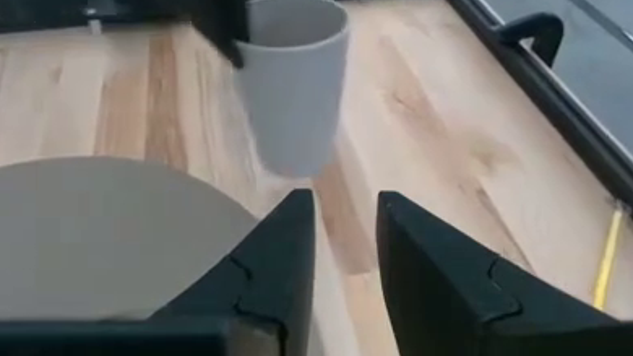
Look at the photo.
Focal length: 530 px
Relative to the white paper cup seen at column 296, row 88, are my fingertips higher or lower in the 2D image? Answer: Lower.
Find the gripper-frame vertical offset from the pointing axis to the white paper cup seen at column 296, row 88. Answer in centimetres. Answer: Down 4.2 centimetres.
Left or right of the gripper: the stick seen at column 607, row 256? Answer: Right.
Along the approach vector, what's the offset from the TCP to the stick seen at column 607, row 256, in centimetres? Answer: 20.7 centimetres.
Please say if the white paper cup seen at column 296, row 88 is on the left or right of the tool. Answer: Left.
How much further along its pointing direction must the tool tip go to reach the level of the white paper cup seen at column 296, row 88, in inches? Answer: 8.7 inches.
